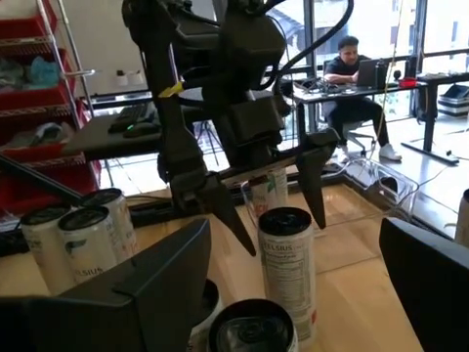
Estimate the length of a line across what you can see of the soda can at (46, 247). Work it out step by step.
Real size ≈ 10.4 cm
Endpoints: (45, 207), (49, 290)
Apparent size = √((49 - 45)² + (290 - 207)²) = 83 px
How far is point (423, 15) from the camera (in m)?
3.823
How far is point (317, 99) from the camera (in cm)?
243.6
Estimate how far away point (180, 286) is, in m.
0.078
